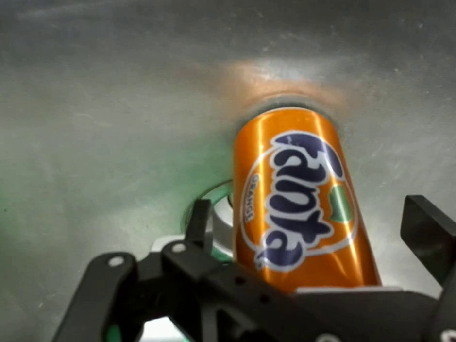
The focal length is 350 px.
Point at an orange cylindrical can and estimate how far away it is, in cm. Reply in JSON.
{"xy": [302, 244], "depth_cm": 12.9}
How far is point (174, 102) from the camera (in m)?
0.176
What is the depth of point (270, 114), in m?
0.174
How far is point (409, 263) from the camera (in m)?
0.274
